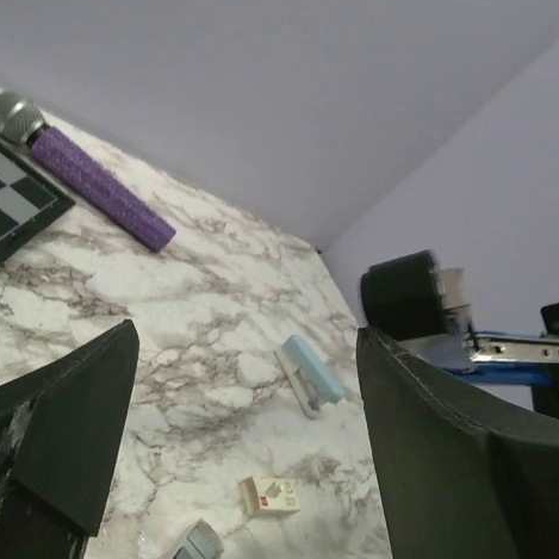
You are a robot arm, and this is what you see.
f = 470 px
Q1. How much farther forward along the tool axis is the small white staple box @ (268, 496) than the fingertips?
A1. 0.038 m forward.

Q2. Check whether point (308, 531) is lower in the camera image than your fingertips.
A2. Yes.

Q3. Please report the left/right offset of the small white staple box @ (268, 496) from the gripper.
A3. Just about 0.009 m to the right.

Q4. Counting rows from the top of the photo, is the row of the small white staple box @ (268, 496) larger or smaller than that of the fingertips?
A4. The row number is larger for the small white staple box @ (268, 496).

